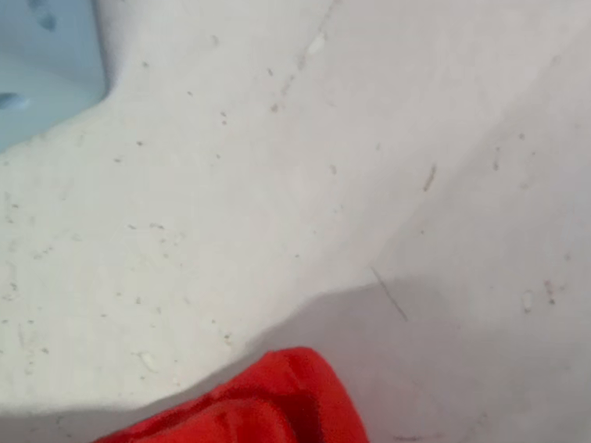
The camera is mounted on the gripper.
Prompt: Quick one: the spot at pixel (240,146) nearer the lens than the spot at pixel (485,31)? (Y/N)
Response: N

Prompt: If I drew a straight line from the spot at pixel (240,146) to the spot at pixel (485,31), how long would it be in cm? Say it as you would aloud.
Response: seven centimetres

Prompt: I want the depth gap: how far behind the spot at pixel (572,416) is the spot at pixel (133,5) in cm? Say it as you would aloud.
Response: six centimetres

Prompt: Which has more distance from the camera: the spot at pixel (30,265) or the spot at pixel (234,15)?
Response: the spot at pixel (30,265)

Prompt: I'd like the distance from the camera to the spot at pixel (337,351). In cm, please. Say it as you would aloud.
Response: twelve centimetres

